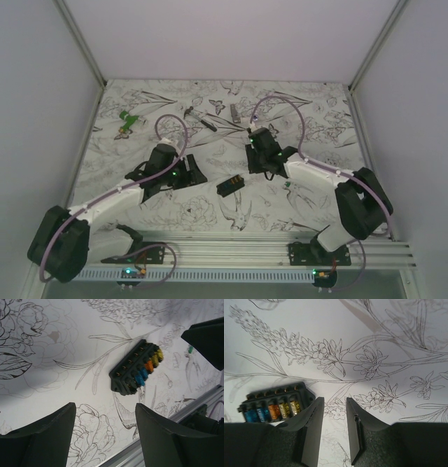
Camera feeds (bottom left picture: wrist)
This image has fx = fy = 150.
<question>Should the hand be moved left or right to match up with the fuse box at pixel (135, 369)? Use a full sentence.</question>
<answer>Relative to my fingers, the fuse box at pixel (135, 369) is on my right.</answer>
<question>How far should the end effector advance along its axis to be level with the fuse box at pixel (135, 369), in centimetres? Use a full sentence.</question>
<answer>The fuse box at pixel (135, 369) lies ahead of the gripper tips, along the gripper axis, by 8.3 cm.</answer>
